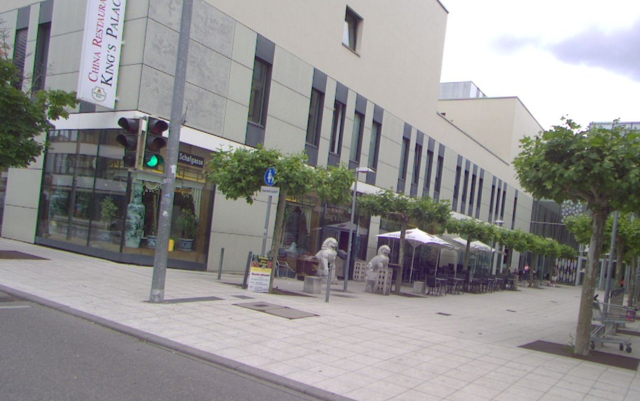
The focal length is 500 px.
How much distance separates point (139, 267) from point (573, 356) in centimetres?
1124

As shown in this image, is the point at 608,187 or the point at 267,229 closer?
the point at 608,187

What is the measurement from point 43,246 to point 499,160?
33345mm

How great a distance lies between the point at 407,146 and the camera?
27382 millimetres

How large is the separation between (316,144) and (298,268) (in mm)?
5095

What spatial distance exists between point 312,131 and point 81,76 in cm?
1079

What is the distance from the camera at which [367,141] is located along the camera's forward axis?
2379 cm

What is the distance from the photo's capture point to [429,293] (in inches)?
840

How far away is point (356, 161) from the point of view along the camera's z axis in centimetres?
2353

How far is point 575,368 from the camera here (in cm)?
685

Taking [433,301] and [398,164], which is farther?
[398,164]

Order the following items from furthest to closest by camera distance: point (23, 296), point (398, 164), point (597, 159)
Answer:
point (398, 164) > point (23, 296) > point (597, 159)

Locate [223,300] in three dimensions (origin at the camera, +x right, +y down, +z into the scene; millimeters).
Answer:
(-1859, 1897, 9955)

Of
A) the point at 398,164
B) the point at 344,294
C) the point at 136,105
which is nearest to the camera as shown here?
the point at 136,105

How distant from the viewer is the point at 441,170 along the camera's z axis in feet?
102

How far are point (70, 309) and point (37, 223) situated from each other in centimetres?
1072

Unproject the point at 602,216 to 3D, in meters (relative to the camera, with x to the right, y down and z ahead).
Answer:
(5.39, 0.27, 8.94)

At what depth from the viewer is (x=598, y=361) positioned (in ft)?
26.0

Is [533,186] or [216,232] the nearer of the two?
[533,186]

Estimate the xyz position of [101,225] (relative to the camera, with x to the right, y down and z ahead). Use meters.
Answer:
(-6.95, 0.82, 17.15)

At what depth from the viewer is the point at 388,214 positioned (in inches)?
791

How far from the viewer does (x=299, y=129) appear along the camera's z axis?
19.9 meters

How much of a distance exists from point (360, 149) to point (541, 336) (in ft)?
46.3
